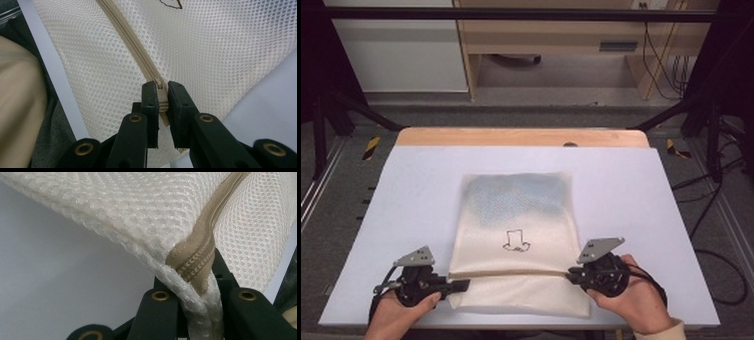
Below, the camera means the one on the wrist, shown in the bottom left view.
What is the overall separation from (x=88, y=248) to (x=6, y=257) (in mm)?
38

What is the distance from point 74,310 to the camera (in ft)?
0.360

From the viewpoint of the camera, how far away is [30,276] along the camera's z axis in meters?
0.111

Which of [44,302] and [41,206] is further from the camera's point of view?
[41,206]

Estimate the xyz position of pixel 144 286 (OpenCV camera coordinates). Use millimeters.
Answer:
(-2, 17, 125)

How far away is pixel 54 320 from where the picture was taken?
10.5 centimetres

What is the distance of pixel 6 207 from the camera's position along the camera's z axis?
0.122 m

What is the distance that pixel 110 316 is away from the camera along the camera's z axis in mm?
113

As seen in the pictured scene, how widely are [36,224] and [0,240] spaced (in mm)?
18

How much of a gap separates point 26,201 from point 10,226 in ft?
0.064

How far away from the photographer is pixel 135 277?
0.414 feet

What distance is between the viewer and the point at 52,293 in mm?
110

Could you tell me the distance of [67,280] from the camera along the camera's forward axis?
0.115 metres

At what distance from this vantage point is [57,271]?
0.380 ft

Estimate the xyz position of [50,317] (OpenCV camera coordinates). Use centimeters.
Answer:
(-4.5, 2.8, 10.5)

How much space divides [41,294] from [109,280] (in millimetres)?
33

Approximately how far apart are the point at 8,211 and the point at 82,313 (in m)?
0.067

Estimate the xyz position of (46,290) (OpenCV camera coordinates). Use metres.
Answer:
(-0.049, 0.017, 0.110)

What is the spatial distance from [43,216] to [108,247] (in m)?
0.041
